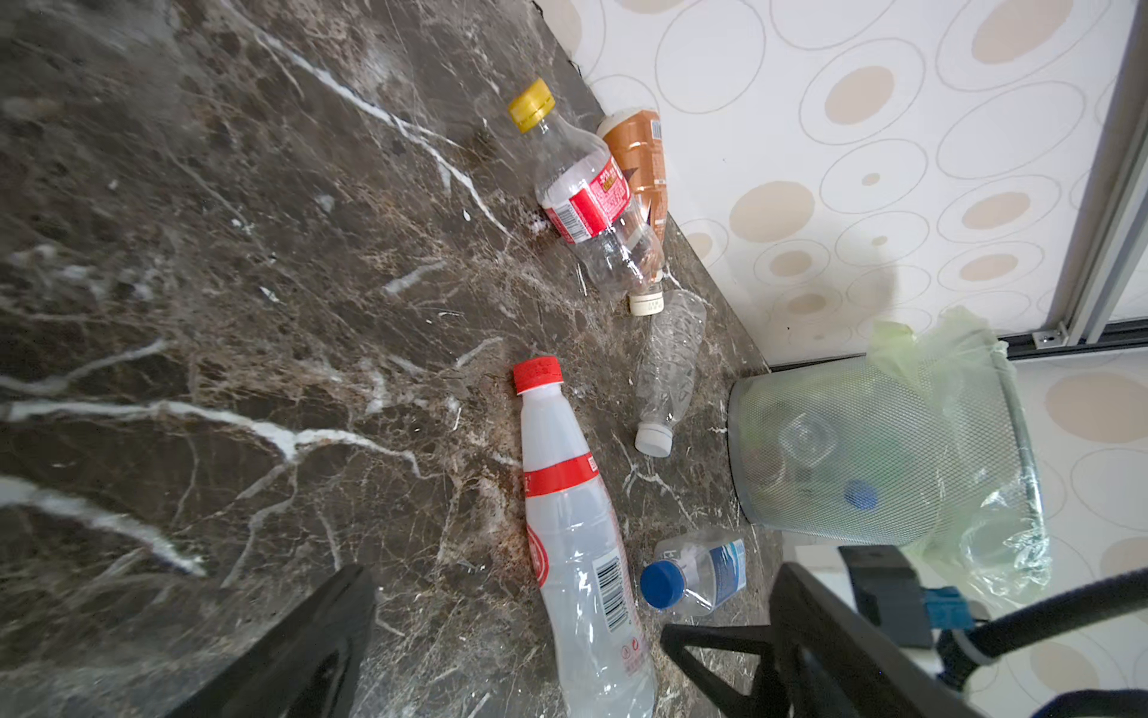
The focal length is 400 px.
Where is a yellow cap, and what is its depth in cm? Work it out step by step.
Location: (532, 106)
Opposite edges: (514, 122), (549, 90)
Apparent size = sqrt((549 - 514)^2 + (122 - 90)^2) = 47 px
True size ≈ 2.9 cm
Distance = focal length * true size / apparent size = 400 * 2.9 / 47 = 24.7 cm
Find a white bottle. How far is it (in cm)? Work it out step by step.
Location: (607, 679)
Opposite edges: (531, 551), (620, 531)
Apparent size = sqrt((620 - 531)^2 + (551 - 531)^2) = 91 px
True size ≈ 5.3 cm
Distance = focal length * true size / apparent size = 400 * 5.3 / 91 = 23.3 cm
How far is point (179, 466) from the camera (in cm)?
13.9
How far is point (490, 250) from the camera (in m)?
0.27
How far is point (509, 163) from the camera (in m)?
0.29
